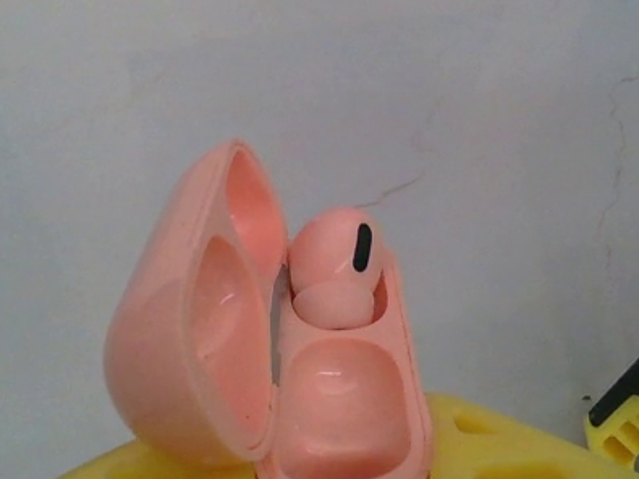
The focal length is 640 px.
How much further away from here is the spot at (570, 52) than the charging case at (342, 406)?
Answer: 0.359 m.
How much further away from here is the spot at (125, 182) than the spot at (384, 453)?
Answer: 0.259 m.
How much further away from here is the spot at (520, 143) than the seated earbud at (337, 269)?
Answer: 0.283 m.
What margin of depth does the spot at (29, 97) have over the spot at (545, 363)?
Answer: 0.076 m.
